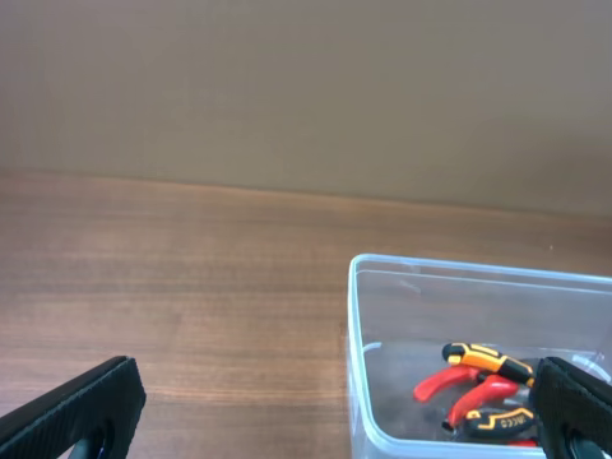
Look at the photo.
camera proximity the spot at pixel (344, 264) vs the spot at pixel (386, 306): the spot at pixel (386, 306)
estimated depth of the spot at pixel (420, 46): 55 cm
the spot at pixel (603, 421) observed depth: 7 cm
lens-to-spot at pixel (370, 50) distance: 56 cm
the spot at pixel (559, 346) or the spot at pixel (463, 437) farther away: the spot at pixel (559, 346)
